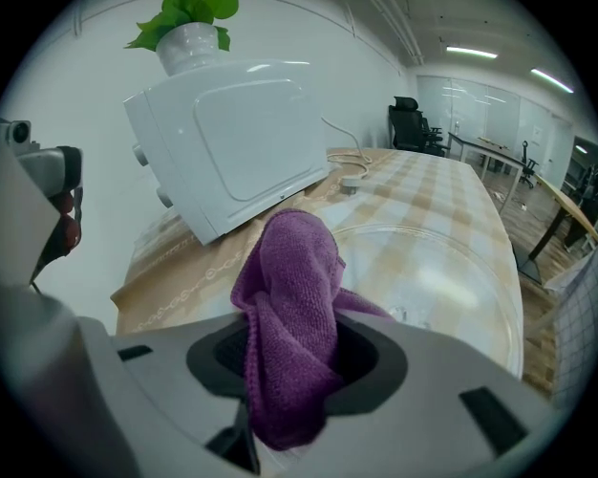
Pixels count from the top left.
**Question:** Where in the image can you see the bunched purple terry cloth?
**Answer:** [289, 283]

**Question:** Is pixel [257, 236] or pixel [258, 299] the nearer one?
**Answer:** pixel [258, 299]

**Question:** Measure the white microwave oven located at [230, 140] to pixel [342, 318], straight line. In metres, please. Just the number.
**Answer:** 0.236

